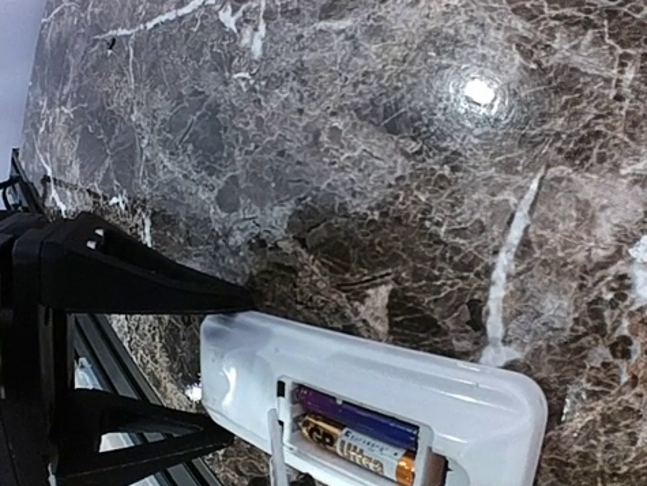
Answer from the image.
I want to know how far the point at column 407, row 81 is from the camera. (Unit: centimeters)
I'd estimate 13.1 cm.
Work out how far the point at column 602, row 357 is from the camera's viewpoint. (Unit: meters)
Somewhere near 0.095 m.
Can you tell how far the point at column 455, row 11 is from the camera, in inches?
The camera is 4.7 in from the point at column 455, row 11.
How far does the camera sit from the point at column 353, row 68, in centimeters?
Estimated at 14.5 cm.
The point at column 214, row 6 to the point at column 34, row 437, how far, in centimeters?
About 19.6 cm.
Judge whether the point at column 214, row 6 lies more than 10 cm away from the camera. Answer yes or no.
yes
